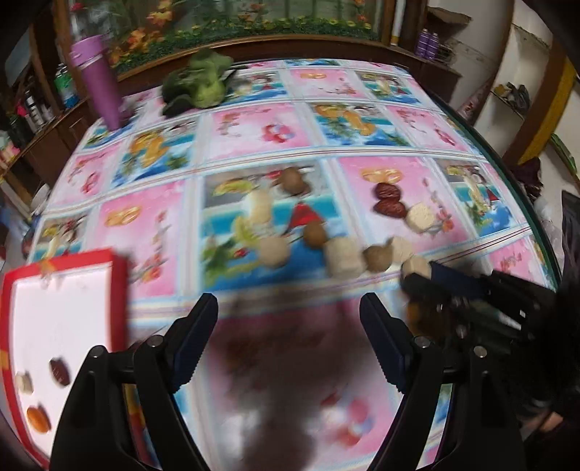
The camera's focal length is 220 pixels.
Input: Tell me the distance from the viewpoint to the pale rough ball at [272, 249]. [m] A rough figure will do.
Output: 0.16 m
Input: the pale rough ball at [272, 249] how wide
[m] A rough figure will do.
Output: 0.02 m
